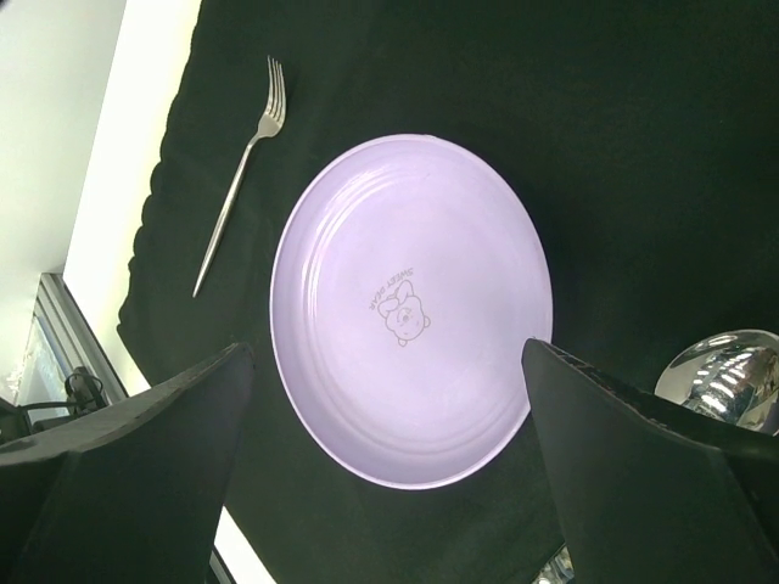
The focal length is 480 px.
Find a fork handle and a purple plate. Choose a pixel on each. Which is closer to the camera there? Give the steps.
Fork handle: at (223, 218), depth ≈ 40.9 cm
Purple plate: at (412, 292), depth ≈ 28.4 cm
Compare the depths: 28.4 < 40.9
Closer: purple plate
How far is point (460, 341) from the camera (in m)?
0.26
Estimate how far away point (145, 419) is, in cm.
8.7
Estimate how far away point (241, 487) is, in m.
0.40
